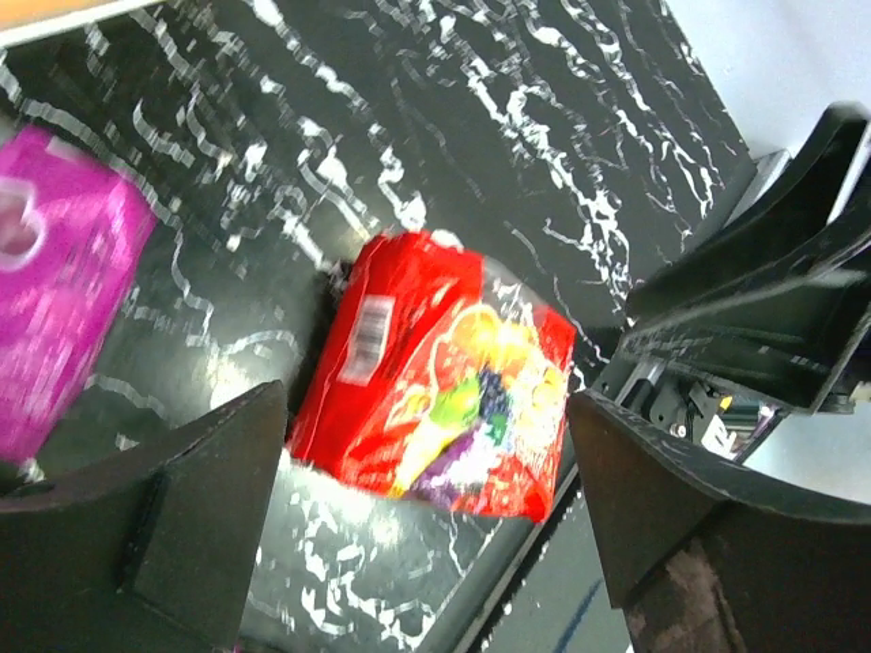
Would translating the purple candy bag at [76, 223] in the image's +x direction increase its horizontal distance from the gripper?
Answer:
Nope
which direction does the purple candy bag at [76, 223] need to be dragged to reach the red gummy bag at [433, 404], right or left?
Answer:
Right
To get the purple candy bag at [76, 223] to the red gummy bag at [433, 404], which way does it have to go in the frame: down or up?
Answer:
Down
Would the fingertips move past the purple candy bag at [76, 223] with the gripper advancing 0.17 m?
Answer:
Yep
